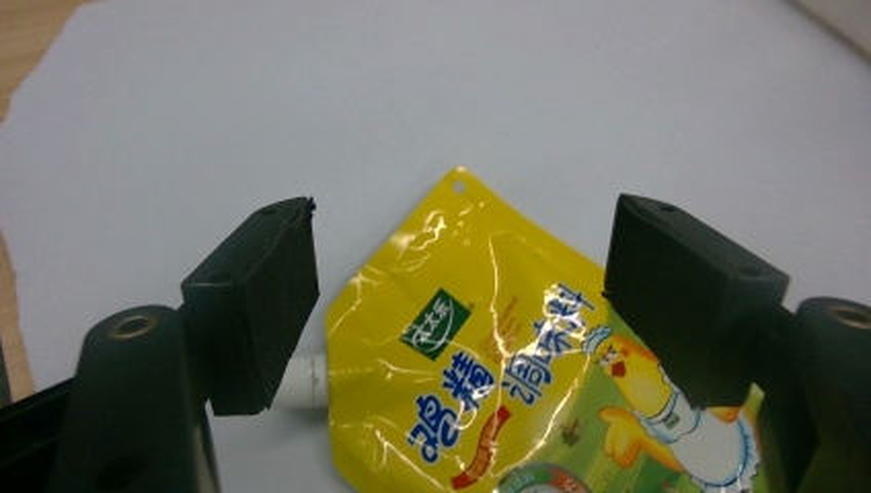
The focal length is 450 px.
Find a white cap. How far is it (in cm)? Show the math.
Pixel: (300, 395)
Edge pixels: (300, 356), (300, 407)
Apparent size = 407 - 356 = 51 px
Physical size ≈ 2.0 cm
Distance = focal length · physical size / apparent size = 450 · 2.0 / 51 = 17.6 cm
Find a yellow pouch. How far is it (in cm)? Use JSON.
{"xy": [504, 393], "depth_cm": 19.0}
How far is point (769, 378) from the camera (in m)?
0.07
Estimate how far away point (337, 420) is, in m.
0.18
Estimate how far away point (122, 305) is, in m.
0.20
